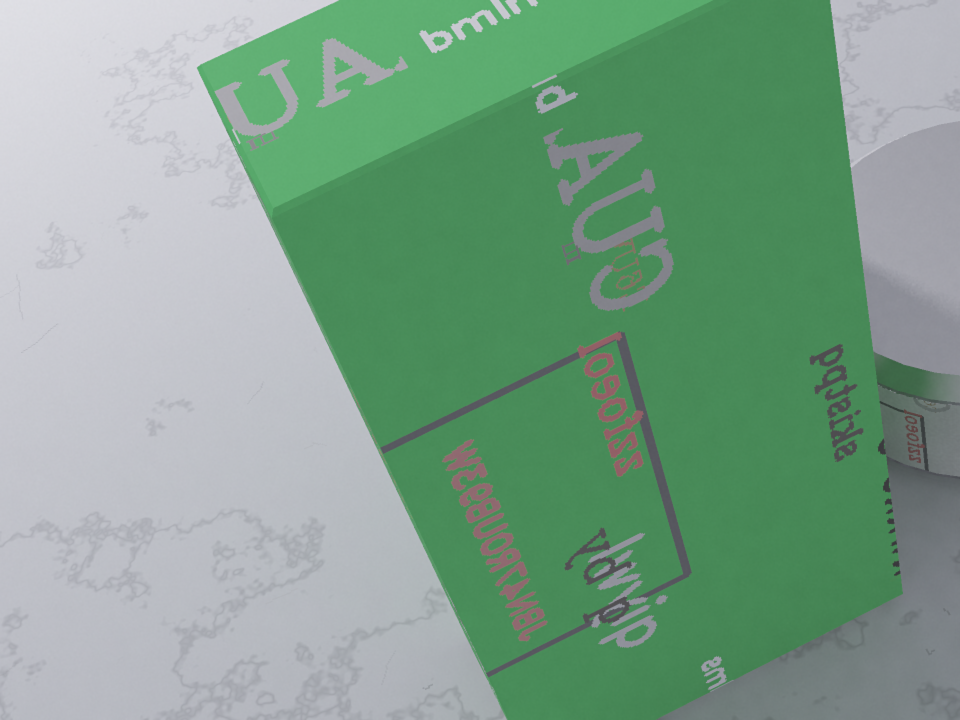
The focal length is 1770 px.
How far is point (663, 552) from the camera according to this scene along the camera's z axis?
0.332 m

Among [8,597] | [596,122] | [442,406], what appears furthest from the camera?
[8,597]

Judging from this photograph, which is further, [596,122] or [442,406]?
[442,406]

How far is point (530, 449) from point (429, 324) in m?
0.038

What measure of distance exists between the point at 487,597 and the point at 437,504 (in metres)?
0.030

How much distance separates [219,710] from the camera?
399 millimetres

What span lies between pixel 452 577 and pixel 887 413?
118 mm

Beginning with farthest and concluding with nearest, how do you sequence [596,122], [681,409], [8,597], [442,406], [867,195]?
[8,597] > [867,195] > [681,409] > [442,406] > [596,122]

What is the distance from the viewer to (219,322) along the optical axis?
18.89 inches

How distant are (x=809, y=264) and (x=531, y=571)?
7.5 centimetres

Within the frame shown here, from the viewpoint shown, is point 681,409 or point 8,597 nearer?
point 681,409

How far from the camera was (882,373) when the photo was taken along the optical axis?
373 millimetres

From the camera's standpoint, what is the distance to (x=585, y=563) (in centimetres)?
32.4

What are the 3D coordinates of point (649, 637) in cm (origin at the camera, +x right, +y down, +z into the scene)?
(3.3, 5.5, 34.9)

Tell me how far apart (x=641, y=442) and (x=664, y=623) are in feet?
0.181

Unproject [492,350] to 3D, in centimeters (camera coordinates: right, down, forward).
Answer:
(0.2, -0.1, 27.8)

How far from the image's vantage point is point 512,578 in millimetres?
319

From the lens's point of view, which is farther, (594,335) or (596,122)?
(594,335)

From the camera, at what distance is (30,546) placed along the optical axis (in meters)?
0.444

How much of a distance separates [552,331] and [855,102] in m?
0.223

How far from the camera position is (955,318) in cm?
37.5

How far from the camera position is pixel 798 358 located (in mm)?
309

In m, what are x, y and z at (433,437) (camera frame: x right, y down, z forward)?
(-0.008, 0.013, 0.286)
